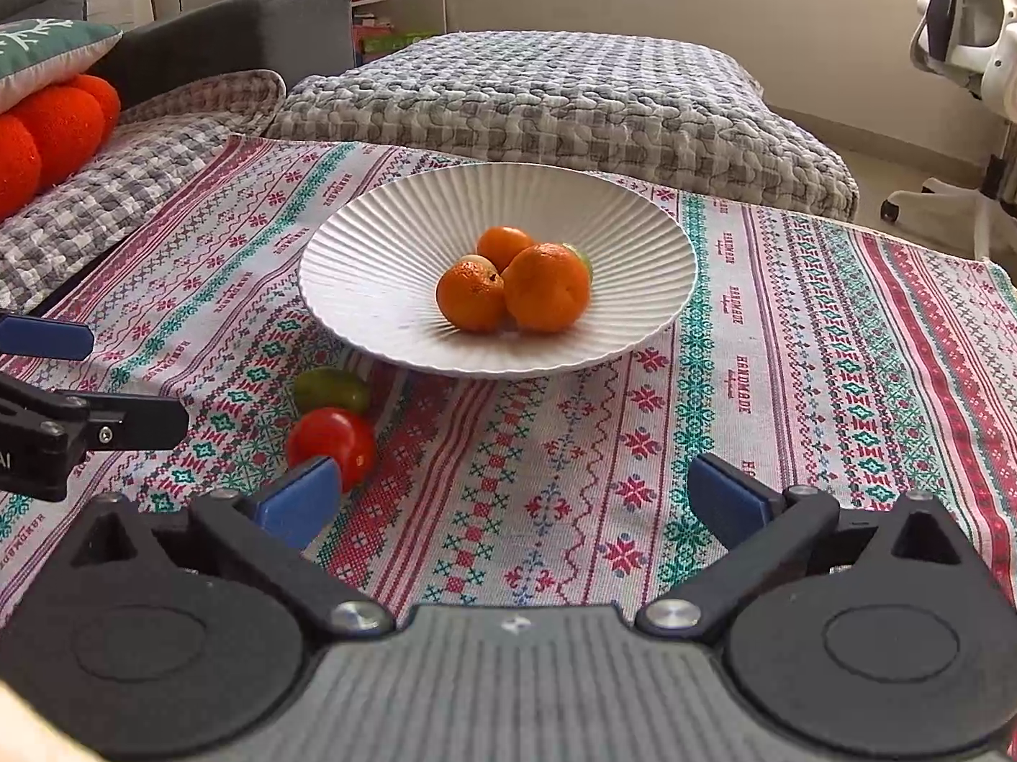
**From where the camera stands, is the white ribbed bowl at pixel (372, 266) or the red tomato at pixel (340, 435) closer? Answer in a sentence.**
Of the white ribbed bowl at pixel (372, 266) and the red tomato at pixel (340, 435), the one in front from the camera's view is the red tomato.

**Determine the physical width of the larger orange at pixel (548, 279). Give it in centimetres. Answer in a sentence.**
To grasp the larger orange at pixel (548, 279), the gripper must open about 3.9cm.

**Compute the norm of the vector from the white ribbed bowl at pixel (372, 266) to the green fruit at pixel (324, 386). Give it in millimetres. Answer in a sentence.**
The distance separating the white ribbed bowl at pixel (372, 266) and the green fruit at pixel (324, 386) is roughly 92mm.

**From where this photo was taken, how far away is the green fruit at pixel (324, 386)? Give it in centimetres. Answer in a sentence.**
The green fruit at pixel (324, 386) is at a depth of 22.3cm.

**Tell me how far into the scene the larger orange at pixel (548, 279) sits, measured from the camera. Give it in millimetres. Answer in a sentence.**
The larger orange at pixel (548, 279) sits 238mm from the camera.

